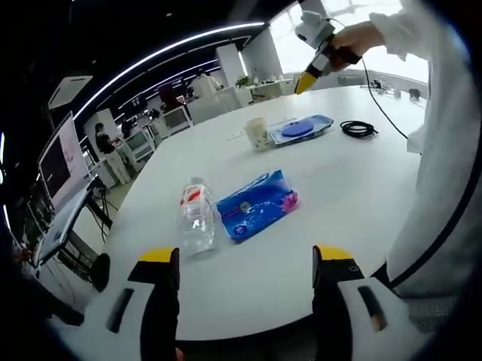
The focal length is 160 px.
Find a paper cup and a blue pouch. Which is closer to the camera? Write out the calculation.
Paper cup: at (257, 131), depth ≈ 40.6 cm
Blue pouch: at (266, 199), depth ≈ 27.0 cm
Comparison: 27.0 < 40.6
Answer: blue pouch
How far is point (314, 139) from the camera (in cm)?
42.7
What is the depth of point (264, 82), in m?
3.16
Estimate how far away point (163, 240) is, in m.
0.27
